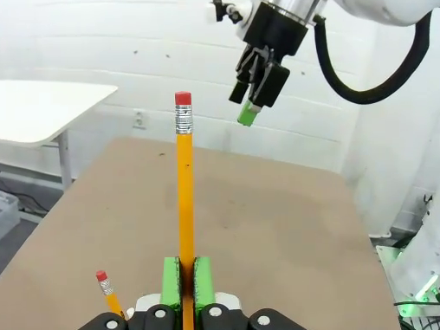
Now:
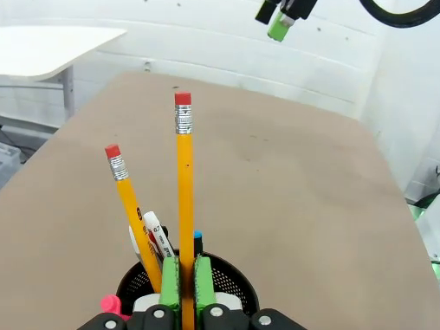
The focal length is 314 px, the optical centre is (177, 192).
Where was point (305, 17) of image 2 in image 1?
[270, 105]
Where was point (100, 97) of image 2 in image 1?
[94, 167]
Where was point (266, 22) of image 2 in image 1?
[238, 102]
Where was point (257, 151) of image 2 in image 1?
[235, 217]
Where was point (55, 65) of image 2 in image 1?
[50, 129]
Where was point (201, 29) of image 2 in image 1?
[189, 79]
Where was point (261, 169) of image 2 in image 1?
[237, 236]
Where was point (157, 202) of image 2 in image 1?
[145, 273]
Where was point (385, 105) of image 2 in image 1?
[369, 142]
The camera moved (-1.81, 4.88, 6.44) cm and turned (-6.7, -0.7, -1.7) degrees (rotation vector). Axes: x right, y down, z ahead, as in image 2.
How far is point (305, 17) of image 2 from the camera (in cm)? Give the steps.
In image 1: (270, 105)
Lens distortion: too large to triangulate
Depth ≈ 30.5 cm
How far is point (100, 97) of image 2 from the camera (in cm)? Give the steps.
In image 1: (94, 167)
Lens distortion: too large to triangulate
Depth ≈ 56.7 cm
